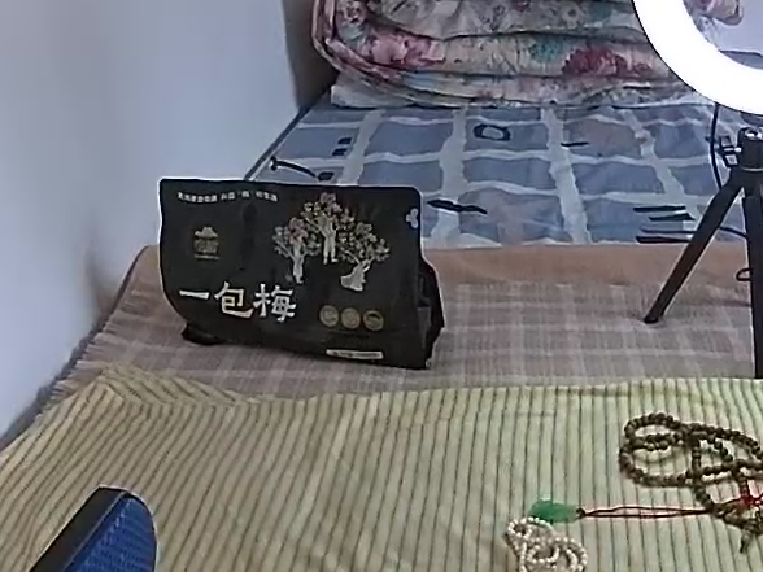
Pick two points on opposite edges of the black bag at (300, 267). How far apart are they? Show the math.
Actual span ≈ 14.0 cm
Endpoints: (297, 351), (304, 184)
Span in pixels = √((304 − 297)² + (351 − 184)²) = 167 px
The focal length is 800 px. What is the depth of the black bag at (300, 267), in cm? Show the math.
Depth = focal length × actual span ÷ span in pixels = 800 × 14.0 ÷ 167 = 67.1 cm
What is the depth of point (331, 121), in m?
1.352
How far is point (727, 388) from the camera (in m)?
0.605
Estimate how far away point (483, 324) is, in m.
0.707
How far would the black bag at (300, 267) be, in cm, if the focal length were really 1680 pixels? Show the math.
Depth = focal length × actual span ÷ span in pixels = 1680 × 14.0 ÷ 167 = 140.8 cm
